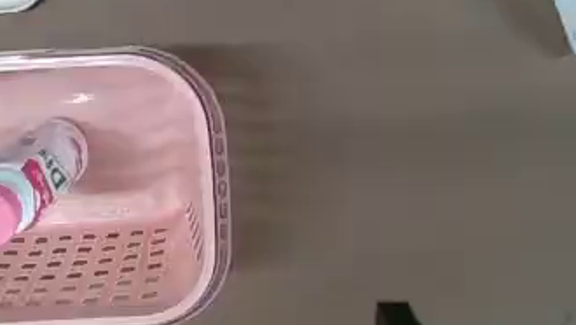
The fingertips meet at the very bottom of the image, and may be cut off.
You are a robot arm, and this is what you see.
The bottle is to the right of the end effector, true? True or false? false
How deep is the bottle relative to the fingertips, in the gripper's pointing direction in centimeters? 29.2 centimeters
